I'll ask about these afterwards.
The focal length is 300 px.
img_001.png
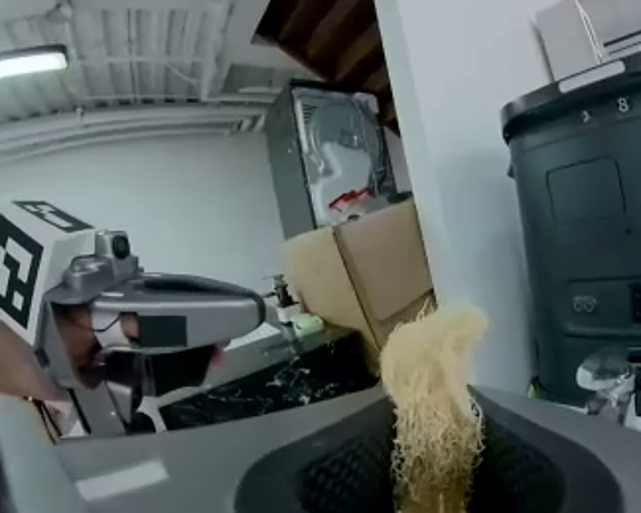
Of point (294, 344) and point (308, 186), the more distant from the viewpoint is point (308, 186).
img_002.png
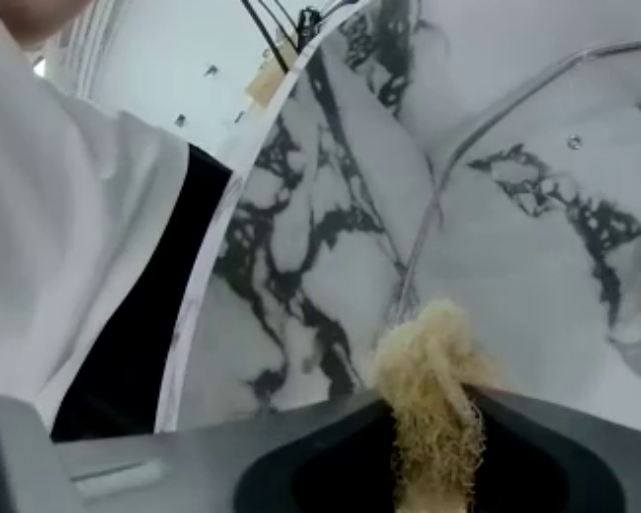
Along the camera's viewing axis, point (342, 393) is 12.9 centimeters out.
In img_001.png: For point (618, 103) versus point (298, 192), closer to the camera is point (618, 103).
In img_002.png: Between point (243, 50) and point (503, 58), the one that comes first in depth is point (503, 58).
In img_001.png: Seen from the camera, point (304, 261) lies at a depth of 95.5 centimeters.
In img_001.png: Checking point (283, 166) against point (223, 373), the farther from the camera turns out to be point (283, 166).
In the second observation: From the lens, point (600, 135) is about 14.7 centimeters away.
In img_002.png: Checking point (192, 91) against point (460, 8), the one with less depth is point (460, 8).
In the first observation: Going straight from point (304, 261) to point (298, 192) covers 77.3 centimeters.
